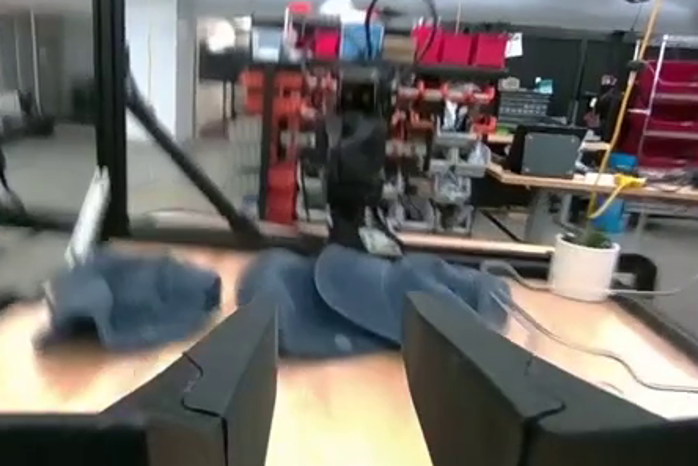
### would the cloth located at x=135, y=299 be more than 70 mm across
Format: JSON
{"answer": true}

